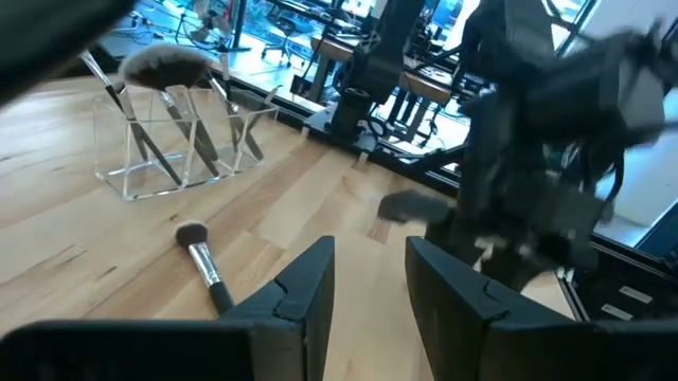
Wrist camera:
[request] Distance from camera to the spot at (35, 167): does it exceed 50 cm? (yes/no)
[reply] No
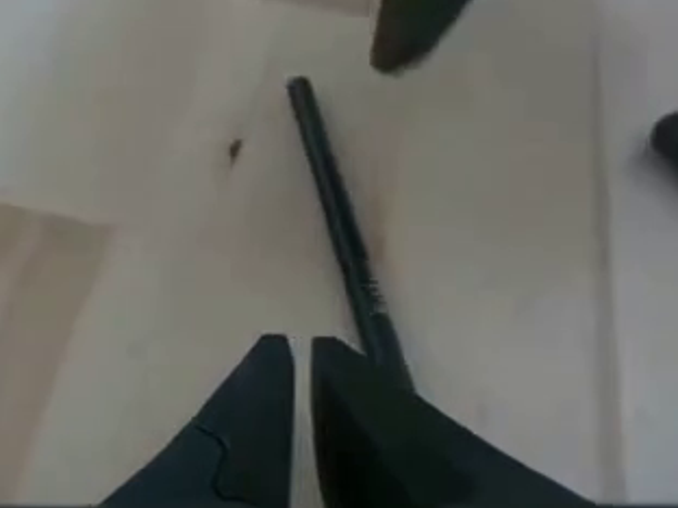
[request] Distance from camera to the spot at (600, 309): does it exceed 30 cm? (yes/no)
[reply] No
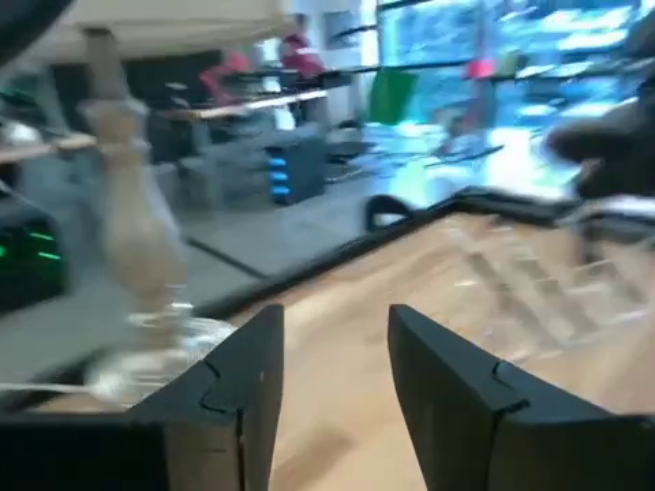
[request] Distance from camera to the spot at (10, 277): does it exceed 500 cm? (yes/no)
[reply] No
